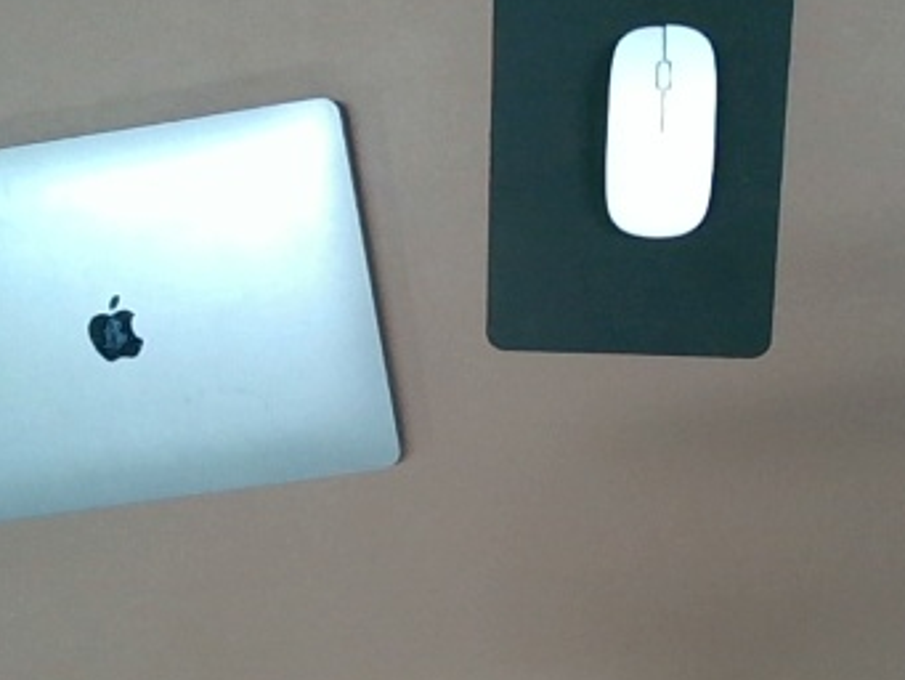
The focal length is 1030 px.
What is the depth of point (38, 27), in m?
0.57
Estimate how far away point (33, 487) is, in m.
0.61
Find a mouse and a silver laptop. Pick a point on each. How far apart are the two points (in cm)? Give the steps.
Mouse: at (662, 88), depth ≈ 55.1 cm
Silver laptop: at (112, 317), depth ≈ 59.0 cm
Difference across the image ≈ 33.4 cm
Depth difference = 59.0 − 55.1 = 3.9 cm
Straight-line distance = √(difference across the image² + depth difference²) = √(33.4² + 3.9²) = 33.6 cm
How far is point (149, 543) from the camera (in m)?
0.62
